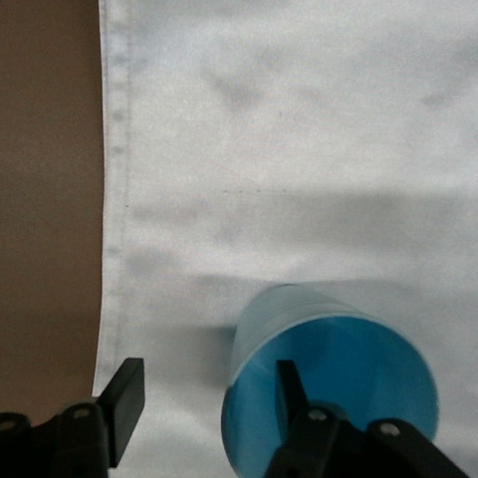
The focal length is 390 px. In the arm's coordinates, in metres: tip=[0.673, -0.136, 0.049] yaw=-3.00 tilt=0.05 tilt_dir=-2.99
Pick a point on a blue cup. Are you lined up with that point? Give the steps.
Blue cup: at (357, 365)
Going straight down, the gripper lands at: (210, 349)
Error right in the picture ~ 0.073 m
Error up in the picture ~ -0.001 m
Picture right, in the arm's axes = (cos(yaw), sin(yaw)) = (cos(-3.00), sin(-3.00)) = (-0.990, -0.141)
Picture up, in the arm's axes = (-sin(yaw), cos(yaw)) = (0.141, -0.990)
Move = error right * picture right + error up * picture up = 0.073 * (-0.990, -0.141) + (-0.001) * (0.141, -0.990) = (-0.072, -0.009) m
Target = tip + move = (0.673, -0.136) + (-0.072, -0.009) = (0.601, -0.145) m
Distance to move = sqrt((-0.072)**2 + (-0.009)**2) = 0.073 m
Lined up (within 0.02 m)? 0.073 >= 0.02, so no
